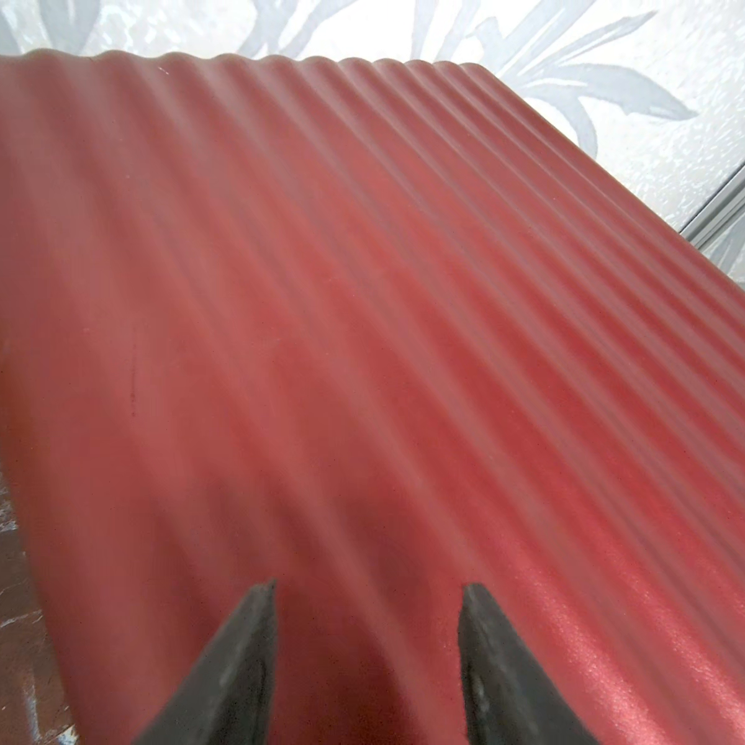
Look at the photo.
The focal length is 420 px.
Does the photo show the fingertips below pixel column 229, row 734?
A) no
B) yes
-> A)
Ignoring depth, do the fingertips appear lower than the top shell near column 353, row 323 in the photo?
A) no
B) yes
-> B)
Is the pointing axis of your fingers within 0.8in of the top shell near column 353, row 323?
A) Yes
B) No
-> B)
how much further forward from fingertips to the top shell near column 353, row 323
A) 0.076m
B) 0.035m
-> A)
